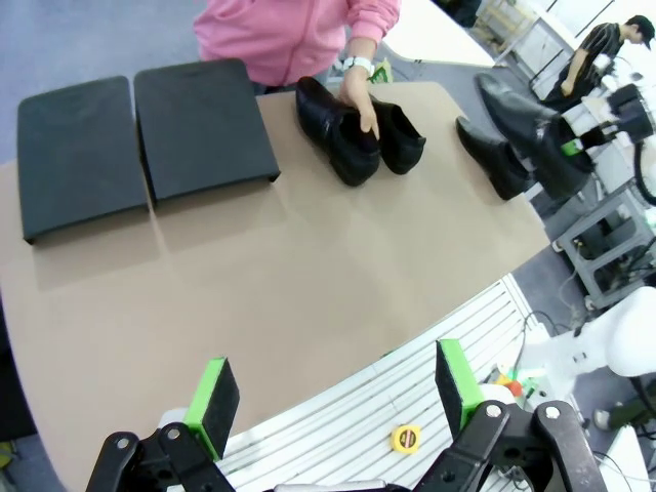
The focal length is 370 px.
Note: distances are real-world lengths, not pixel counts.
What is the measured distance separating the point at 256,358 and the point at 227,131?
374 millimetres

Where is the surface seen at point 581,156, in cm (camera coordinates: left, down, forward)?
(-41.5, -15.7, 50.1)

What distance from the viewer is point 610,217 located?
7.680 ft

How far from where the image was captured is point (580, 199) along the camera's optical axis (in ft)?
8.953

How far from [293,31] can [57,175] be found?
53.6 cm

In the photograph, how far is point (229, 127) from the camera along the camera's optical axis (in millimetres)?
600

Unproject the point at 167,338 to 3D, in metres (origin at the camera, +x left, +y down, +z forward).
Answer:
(0.238, 0.128, 0.506)

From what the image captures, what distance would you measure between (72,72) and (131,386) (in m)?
2.031

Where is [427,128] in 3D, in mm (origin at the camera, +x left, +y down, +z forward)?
(-261, -324, 924)

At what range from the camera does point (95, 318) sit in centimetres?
47.8

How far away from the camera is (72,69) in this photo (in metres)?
1.592

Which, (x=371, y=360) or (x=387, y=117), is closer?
(x=371, y=360)

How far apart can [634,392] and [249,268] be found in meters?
3.170

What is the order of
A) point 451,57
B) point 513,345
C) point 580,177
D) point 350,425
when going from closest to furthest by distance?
point 580,177
point 350,425
point 513,345
point 451,57

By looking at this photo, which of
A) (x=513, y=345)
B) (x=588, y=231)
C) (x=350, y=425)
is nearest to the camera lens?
(x=350, y=425)

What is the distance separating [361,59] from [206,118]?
0.331 metres

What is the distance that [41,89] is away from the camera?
4.825ft

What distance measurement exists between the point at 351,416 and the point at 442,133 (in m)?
0.736

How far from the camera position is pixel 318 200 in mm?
704

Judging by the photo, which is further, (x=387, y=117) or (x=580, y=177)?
(x=387, y=117)

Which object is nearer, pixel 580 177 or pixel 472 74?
pixel 580 177

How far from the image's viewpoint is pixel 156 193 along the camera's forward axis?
0.529 metres

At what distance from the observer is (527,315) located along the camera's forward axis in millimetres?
948
